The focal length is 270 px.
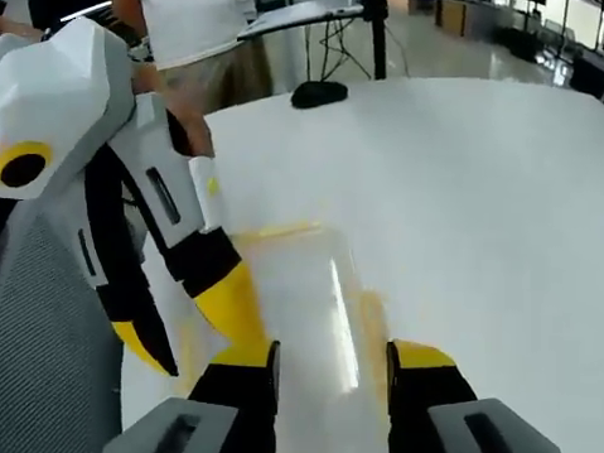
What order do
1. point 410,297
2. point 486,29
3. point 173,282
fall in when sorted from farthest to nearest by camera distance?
1. point 486,29
2. point 173,282
3. point 410,297

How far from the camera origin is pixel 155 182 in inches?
4.06

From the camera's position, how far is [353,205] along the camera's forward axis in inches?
10.82

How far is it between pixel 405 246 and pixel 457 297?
0.221 feet

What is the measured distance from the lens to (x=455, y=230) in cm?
23.1

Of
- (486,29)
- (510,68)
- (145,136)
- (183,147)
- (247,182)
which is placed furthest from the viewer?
(486,29)

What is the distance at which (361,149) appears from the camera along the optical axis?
33.1cm

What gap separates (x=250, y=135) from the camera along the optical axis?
40.7 cm

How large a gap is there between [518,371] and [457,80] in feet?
1.82

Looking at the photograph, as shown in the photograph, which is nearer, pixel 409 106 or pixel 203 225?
pixel 203 225

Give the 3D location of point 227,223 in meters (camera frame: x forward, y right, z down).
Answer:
(0.296, -0.085, -0.003)

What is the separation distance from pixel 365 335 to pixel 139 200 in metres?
0.18

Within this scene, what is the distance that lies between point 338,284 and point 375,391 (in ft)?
0.32

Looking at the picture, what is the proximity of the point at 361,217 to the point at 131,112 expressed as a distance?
0.22m

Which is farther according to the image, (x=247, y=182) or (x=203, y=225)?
(x=247, y=182)

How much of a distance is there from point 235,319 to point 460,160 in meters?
0.31

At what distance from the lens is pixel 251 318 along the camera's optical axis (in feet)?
0.39

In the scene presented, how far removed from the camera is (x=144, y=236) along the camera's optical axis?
328mm

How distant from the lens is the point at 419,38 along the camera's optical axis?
9.827 ft

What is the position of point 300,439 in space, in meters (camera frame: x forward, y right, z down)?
(0.151, -0.006, 0.157)

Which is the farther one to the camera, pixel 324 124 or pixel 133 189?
pixel 324 124

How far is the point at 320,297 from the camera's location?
0.22m

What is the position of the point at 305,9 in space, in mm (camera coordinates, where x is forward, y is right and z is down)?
(491, -7, -525)
